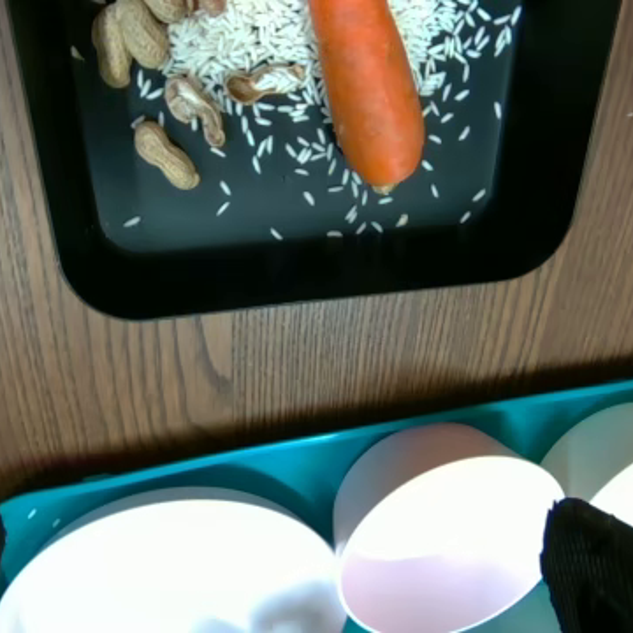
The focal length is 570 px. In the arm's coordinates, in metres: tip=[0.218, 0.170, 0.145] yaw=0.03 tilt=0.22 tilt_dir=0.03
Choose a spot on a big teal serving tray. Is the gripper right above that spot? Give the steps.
Big teal serving tray: pixel (291, 472)
Spot straight below the gripper: (192, 239)
Offset right in the picture ≈ 0.042 m
Offset up in the picture ≈ -0.126 m
Picture right, in the arm's axes = (cos(yaw), sin(yaw)) = (cos(0.03), sin(0.03)) = (1.000, 0.030)
Picture up, in the arm's axes = (-sin(yaw), cos(yaw)) = (-0.030, 1.000)
Move = offset right * picture right + offset up * picture up = 0.042 * (1.000, 0.030) + (-0.126) * (-0.030, 1.000) = (0.046, -0.125) m
Target = tip + move = (0.218, 0.170) + (0.046, -0.125) = (0.264, 0.045) m
Distance to move = sqrt(0.046^2 + (-0.125)^2) = 0.133 m
Lined up (within 0.02 m)? 0.133 >= 0.02, so no
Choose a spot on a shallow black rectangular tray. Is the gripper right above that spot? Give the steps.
Shallow black rectangular tray: pixel (204, 262)
Spot straight below the gripper: (192, 239)
Offset right in the picture ≈ 0.004 m
Offset up in the picture ≈ -0.009 m
Picture right, in the arm's axes = (cos(yaw), sin(yaw)) = (cos(0.03), sin(0.03)) = (1.000, 0.030)
Picture up, in the arm's axes = (-sin(yaw), cos(yaw)) = (-0.030, 1.000)
Move = offset right * picture right + offset up * picture up = 0.004 * (1.000, 0.030) + (-0.009) * (-0.030, 1.000) = (0.004, -0.009) m
Target = tip + move = (0.218, 0.170) + (0.004, -0.009) = (0.222, 0.161) m
Distance to move = sqrt(0.004^2 + (-0.009)^2) = 0.010 m
Lined up (within 0.02 m)? 0.010 < 0.02, so yes
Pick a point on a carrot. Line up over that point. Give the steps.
Carrot: pixel (368, 76)
Spot straight below the gripper: (192, 239)
Offset right in the picture ≈ 0.058 m
Offset up in the picture ≈ 0.061 m
Picture right, in the arm's axes = (cos(yaw), sin(yaw)) = (cos(0.03), sin(0.03)) = (1.000, 0.030)
Picture up, in the arm's axes = (-sin(yaw), cos(yaw)) = (-0.030, 1.000)
Move = offset right * picture right + offset up * picture up = 0.058 * (1.000, 0.030) + 0.061 * (-0.030, 1.000) = (0.056, 0.063) m
Target = tip + move = (0.218, 0.170) + (0.056, 0.063) = (0.274, 0.233) m
Distance to move = sqrt(0.056^2 + 0.063^2) = 0.084 m
Lined up before the move (within 0.02 m)? 0.084 >= 0.02, so no
